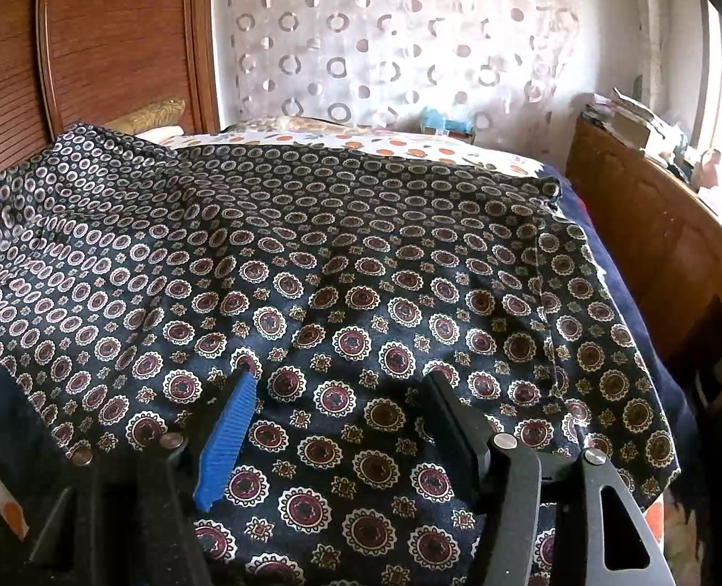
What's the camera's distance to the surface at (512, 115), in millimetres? About 1733 mm.
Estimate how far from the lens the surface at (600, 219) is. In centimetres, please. About 142 cm.
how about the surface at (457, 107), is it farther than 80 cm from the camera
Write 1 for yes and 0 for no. 1
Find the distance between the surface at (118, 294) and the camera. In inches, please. About 6 in.
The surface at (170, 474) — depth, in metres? About 0.06 m.
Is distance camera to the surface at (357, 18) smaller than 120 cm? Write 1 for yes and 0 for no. 0
